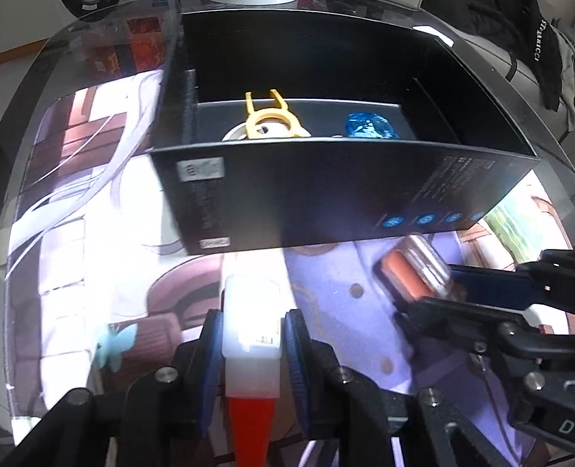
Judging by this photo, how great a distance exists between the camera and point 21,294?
11.1 centimetres

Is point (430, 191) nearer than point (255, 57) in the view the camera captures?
Yes

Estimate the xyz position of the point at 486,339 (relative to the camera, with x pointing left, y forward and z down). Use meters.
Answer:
(-0.073, 0.086, 0.037)

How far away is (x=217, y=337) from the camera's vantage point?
9.9 cm

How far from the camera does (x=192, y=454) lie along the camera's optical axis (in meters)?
0.10

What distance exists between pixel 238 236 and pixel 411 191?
77 millimetres

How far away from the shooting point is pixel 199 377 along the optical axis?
75 millimetres

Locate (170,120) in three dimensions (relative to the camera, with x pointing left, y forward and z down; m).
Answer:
(0.042, 0.098, -0.042)

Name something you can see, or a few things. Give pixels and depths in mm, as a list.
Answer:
- red cap (252,436): 96 mm
- printed mat (88,210): 141 mm

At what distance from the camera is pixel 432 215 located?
0.463 feet

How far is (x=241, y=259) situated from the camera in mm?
141

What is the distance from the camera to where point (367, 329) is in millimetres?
132

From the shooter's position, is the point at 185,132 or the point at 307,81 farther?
the point at 307,81

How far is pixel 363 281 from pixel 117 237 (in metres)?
0.13

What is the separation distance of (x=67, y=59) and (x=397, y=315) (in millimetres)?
433

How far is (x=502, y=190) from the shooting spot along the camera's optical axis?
12.7cm

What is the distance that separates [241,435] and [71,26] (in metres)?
0.55
